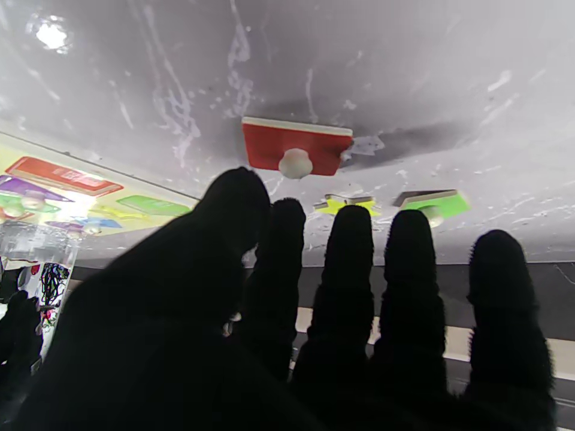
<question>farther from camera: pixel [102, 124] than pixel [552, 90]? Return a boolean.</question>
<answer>True</answer>
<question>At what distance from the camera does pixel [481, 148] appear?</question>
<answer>Roughly 12.8 centimetres</answer>
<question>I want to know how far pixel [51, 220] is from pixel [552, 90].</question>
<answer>Roughly 38.0 centimetres</answer>
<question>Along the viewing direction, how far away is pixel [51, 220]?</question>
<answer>Roughly 31.8 centimetres</answer>
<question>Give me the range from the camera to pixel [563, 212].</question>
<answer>Roughly 19.4 centimetres</answer>
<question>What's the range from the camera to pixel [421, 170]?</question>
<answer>Roughly 15.4 centimetres</answer>
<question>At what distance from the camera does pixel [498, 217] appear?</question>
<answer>Roughly 21.2 centimetres</answer>
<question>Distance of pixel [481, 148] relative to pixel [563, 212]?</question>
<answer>Roughly 11.6 centimetres</answer>
